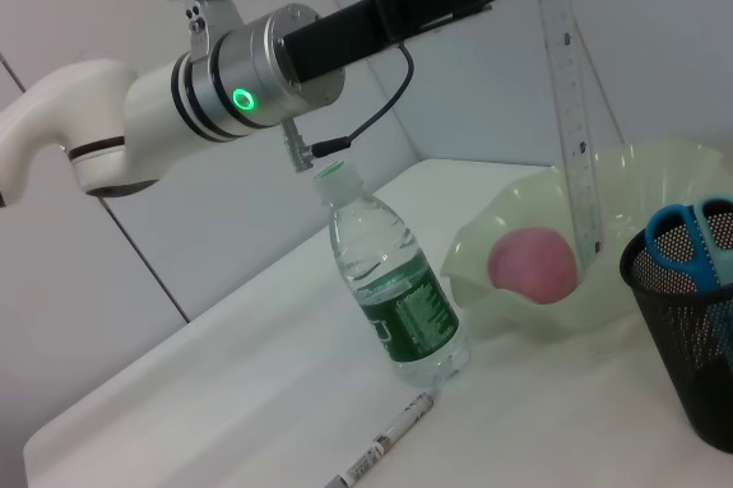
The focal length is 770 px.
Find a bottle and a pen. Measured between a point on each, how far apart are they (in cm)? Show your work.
Bottle: at (384, 266), depth ≈ 53.2 cm
Pen: at (406, 419), depth ≈ 53.7 cm
Gap across the image ≈ 10.8 cm
Depth gap = 53.7 − 53.2 = 0.5 cm
Total distance = √(gap across the image² + depth gap²) = √(10.8² + 0.5²) = 10.8 cm
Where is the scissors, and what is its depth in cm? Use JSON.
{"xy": [711, 266], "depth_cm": 39.5}
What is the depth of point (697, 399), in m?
0.388
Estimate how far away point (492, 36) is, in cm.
76.2
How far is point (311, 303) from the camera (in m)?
0.803
